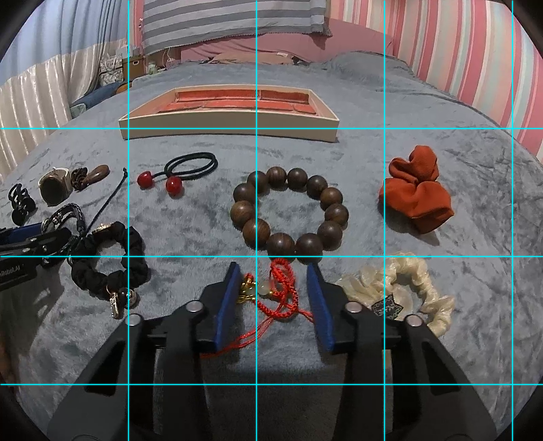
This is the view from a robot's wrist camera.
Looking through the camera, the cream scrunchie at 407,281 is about five inches away.
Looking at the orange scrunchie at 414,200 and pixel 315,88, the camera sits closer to the orange scrunchie at 414,200.
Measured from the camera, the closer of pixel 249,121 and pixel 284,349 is pixel 284,349.
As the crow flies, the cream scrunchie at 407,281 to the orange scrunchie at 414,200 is three inches.
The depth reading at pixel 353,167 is nine inches.
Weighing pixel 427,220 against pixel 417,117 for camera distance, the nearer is pixel 427,220.
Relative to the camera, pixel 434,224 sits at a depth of six inches.
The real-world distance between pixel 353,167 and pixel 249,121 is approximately six inches.
